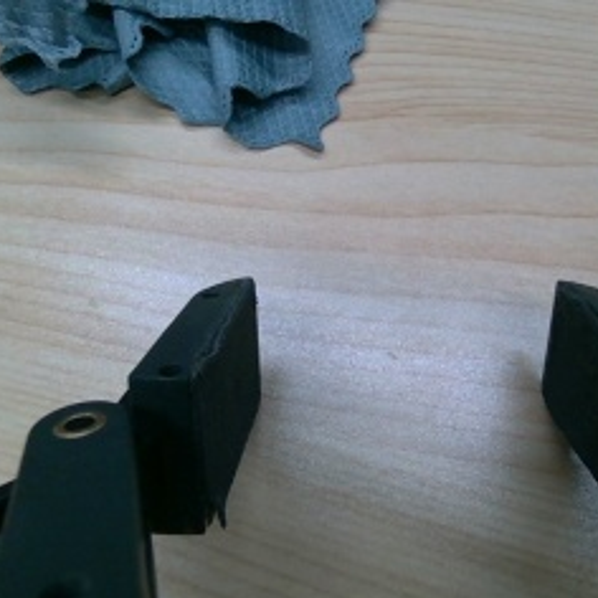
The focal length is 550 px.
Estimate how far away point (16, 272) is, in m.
0.120
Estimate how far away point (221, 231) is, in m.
0.125
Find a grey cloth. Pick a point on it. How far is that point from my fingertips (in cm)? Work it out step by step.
Where the fingertips would meet: pixel (402, 335), depth ~ 11.2 cm
Grey cloth: pixel (191, 51), depth ~ 14.6 cm
Ahead = object depth - fingertip depth = 14.6 - 11.2 = 3.4 cm
Right of the fingertips ~ -5.3 cm
Down from the fingertips ~ -7.4 cm
Straight-line distance = sqrt(ahead**2 + right**2 + down**2) = sqrt(3.4**2 + (-5.3)**2 + (-7.4)**2) = 9.7 cm
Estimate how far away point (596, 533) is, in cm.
9.4
